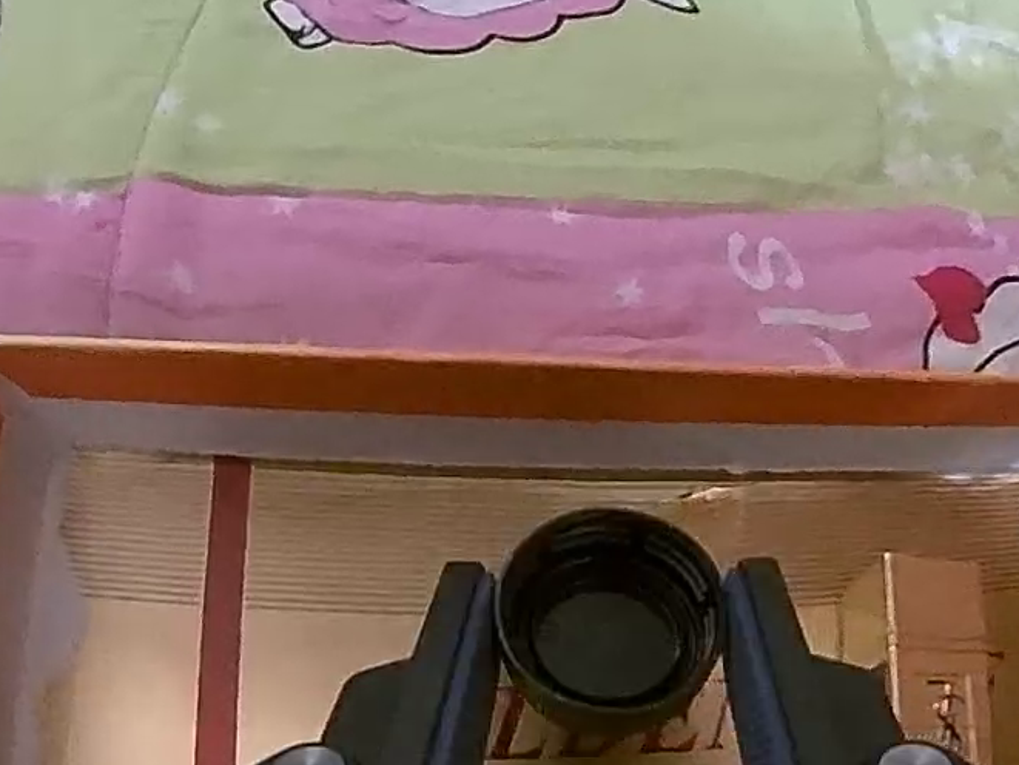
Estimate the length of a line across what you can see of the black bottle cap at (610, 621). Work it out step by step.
Actual span ≈ 3.2 cm
Edges: (608, 744), (612, 508)
Span in the image = √((612 - 608)² + (744 - 508)²) = 236 px
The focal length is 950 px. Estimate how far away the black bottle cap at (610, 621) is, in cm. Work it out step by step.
Distance from the camera = focal length × actual span / span in the image = 950 × 3.2 / 236 = 12.9 cm
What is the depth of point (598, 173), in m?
0.202
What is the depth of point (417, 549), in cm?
14.4
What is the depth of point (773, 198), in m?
0.208
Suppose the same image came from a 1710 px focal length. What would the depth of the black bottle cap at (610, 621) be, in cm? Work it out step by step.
Distance from the camera = focal length × actual span / span in the image = 1710 × 3.2 / 236 = 23.2 cm
